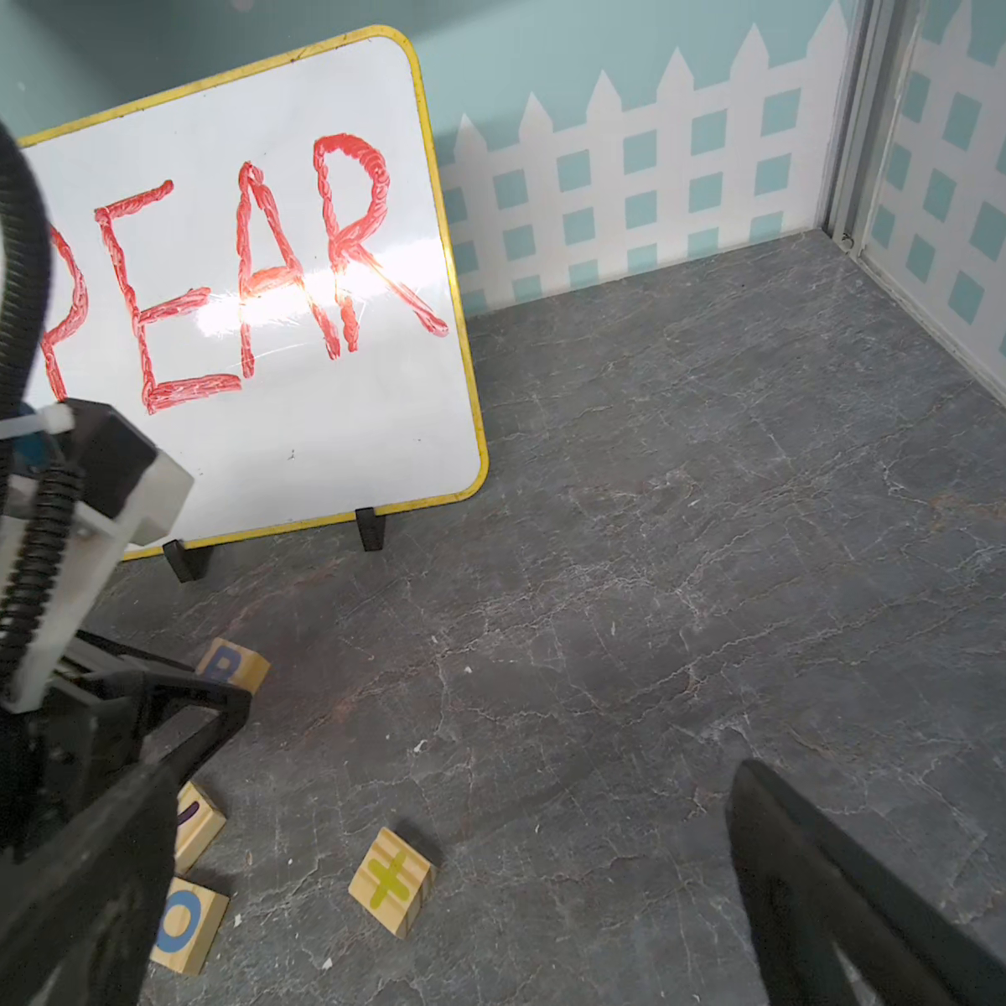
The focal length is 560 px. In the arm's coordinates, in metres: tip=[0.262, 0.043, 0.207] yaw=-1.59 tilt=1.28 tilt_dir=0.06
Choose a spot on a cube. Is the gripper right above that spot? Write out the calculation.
Cube: pixel (200, 822)
Going straight down, the gripper lands at: (582, 990)
Gap right in the picture: about -0.191 m
Gap up in the picture: about 0.066 m
Picture right, in the arm's axes = (cos(yaw), sin(yaw)) = (cos(-1.59), sin(-1.59)) = (-0.019, -1.000)
Picture up, in the arm's axes = (-sin(yaw), cos(yaw)) = (1.000, -0.019)
Move = gap right * picture right + gap up * picture up = -0.191 * (-0.019, -1.000) + 0.066 * (1.000, -0.019) = (0.070, 0.190) m
Target = tip + move = (0.262, 0.043) + (0.070, 0.190) = (0.332, 0.233) m
Length of the move = sqrt(0.070^2 + 0.190^2) = 0.202 m
Lined up (within 0.02 m)? 0.202 >= 0.02, so no
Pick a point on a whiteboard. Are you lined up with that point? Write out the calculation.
Whiteboard: pixel (324, 417)
Going straight down, the gripper lands at: (582, 990)
Gap right in the picture: about -0.129 m
Gap up in the picture: about 0.286 m
Picture right, in the arm's axes = (cos(yaw), sin(yaw)) = (cos(-1.59), sin(-1.59)) = (-0.019, -1.000)
Picture up, in the arm's axes = (-sin(yaw), cos(yaw)) = (1.000, -0.019)
Move = gap right * picture right + gap up * picture up = -0.129 * (-0.019, -1.000) + 0.286 * (1.000, -0.019) = (0.288, 0.124) m
Target = tip + move = (0.262, 0.043) + (0.288, 0.124) = (0.550, 0.167) m
Length of the move = sqrt(0.288^2 + 0.124^2) = 0.314 m
Lined up (within 0.02 m)? 0.314 >= 0.02, so no
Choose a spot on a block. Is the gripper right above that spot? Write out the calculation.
Block: pixel (391, 885)
Going straight down, the gripper lands at: (582, 990)
Gap right in the picture: about -0.080 m
Gap up in the picture: about 0.034 m
Picture right, in the arm's axes = (cos(yaw), sin(yaw)) = (cos(-1.59), sin(-1.59)) = (-0.019, -1.000)
Picture up, in the arm's axes = (-sin(yaw), cos(yaw)) = (1.000, -0.019)
Move = gap right * picture right + gap up * picture up = -0.080 * (-0.019, -1.000) + 0.034 * (1.000, -0.019) = (0.036, 0.079) m
Target = tip + move = (0.262, 0.043) + (0.036, 0.079) = (0.298, 0.122) m
Length of the move = sqrt(0.036^2 + 0.079^2) = 0.087 m
Lined up (within 0.02 m)? 0.087 >= 0.02, so no
